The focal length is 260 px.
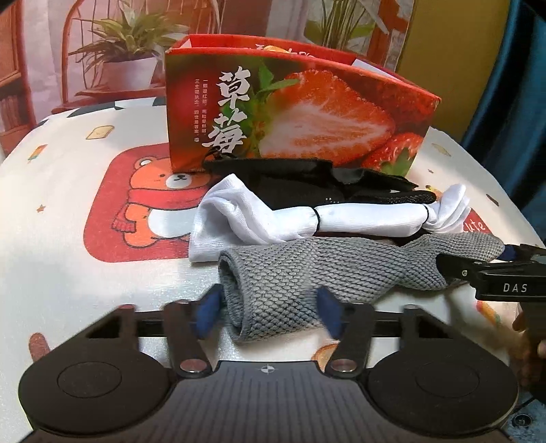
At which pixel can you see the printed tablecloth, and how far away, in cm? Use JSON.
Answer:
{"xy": [61, 211], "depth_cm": 19.4}

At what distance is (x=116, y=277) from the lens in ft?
0.536

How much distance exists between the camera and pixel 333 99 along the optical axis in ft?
0.718

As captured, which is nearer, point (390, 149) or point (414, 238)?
point (414, 238)

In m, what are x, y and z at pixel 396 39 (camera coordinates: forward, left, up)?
(0.500, -0.367, 0.545)

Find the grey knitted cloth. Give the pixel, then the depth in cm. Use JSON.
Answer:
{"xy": [328, 269], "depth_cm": 15.4}

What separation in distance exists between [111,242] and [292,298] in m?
0.154

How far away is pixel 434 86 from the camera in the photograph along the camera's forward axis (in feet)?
1.810

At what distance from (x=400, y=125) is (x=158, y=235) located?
28.3cm

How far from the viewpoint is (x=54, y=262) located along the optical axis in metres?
0.157

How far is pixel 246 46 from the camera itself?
1.107ft

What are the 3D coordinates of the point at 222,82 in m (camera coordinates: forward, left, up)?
(0.190, 0.039, 0.128)

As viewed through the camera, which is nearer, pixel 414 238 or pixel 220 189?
pixel 220 189

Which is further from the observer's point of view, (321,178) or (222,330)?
(321,178)

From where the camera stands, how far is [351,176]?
208 mm

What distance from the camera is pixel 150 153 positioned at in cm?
27.6

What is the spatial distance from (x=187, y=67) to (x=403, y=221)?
231 mm

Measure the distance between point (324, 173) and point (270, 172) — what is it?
47 millimetres

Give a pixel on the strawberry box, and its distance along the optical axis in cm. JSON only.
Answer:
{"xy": [300, 112], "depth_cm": 22.6}

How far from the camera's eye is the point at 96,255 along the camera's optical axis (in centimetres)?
17.2
